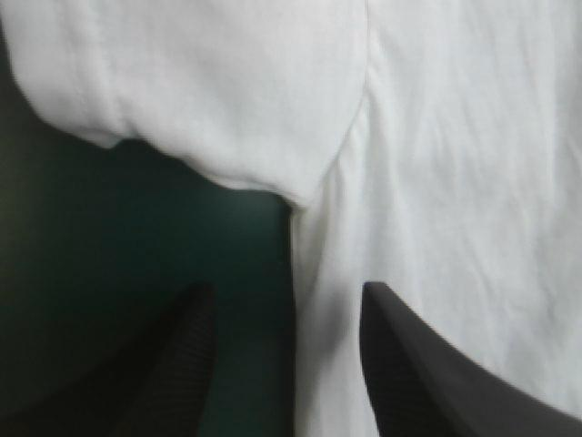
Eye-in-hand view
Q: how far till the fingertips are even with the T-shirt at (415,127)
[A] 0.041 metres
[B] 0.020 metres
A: A
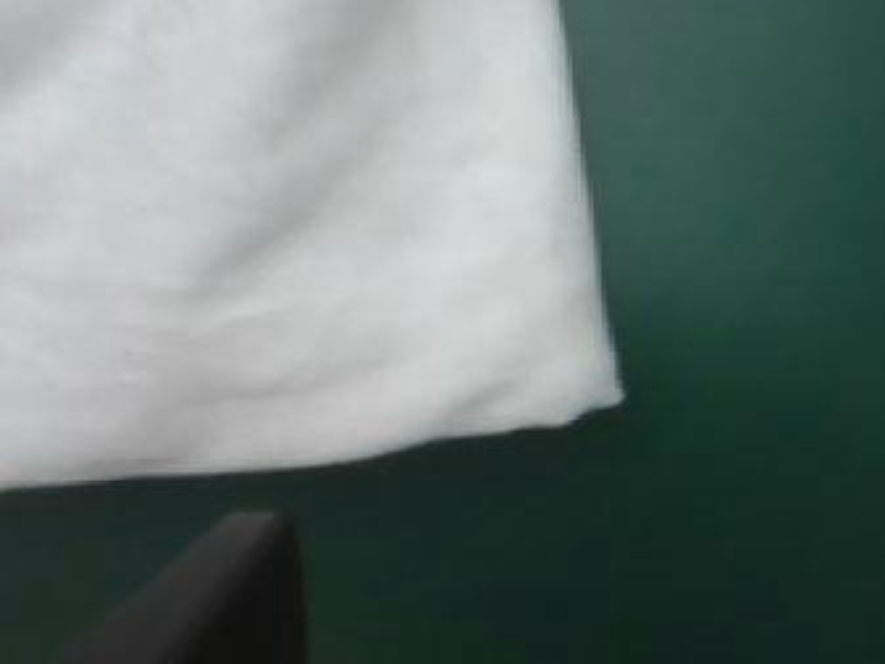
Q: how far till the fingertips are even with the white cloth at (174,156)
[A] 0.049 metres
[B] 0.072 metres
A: B
